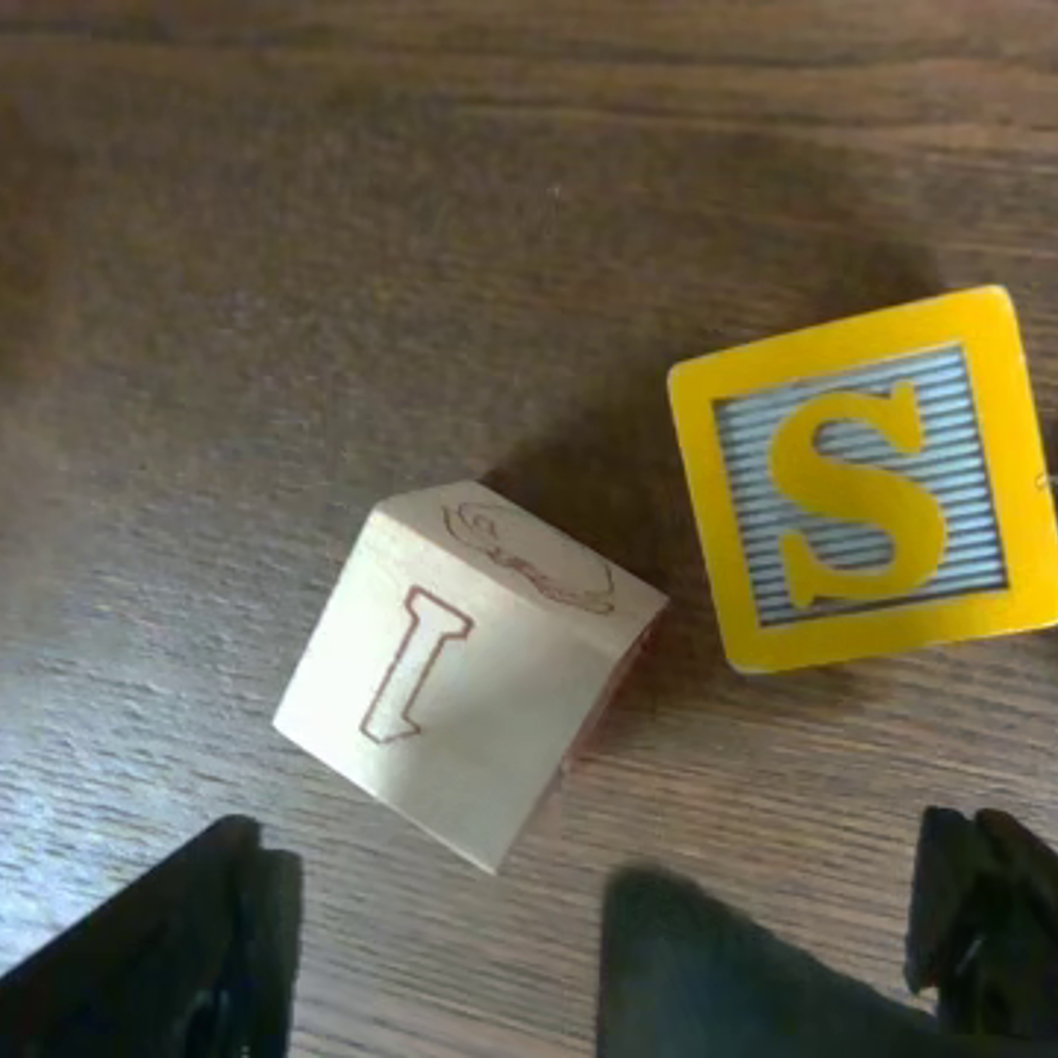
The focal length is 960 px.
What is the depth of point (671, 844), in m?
0.130
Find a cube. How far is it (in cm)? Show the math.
Pixel: (480, 633)
Endpoints: (338, 582), (581, 737)
Apparent span = √((581 - 338)² + (737 - 582)²) = 288 px
Actual span ≈ 3.0 cm
Distance = focal length · actual span / apparent span = 960 · 3.0 / 288 = 10.0 cm
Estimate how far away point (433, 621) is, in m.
0.099
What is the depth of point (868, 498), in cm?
8.7
